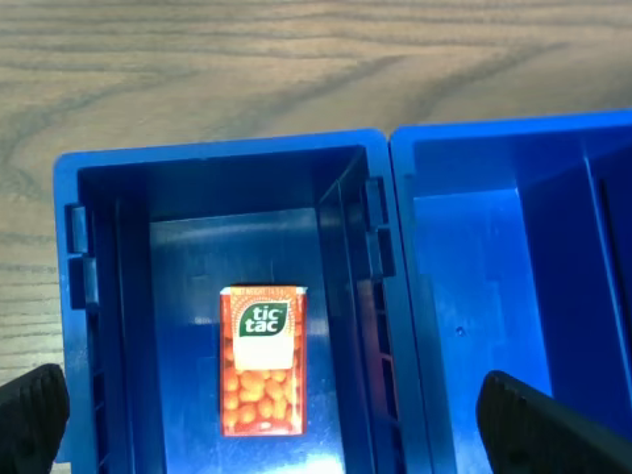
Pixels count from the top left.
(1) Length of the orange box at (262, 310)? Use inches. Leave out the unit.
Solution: 2.1
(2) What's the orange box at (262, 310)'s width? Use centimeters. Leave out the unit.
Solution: 3.1
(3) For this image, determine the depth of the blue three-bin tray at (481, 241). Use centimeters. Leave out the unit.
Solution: 20.8
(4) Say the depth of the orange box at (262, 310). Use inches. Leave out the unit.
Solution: 6.2
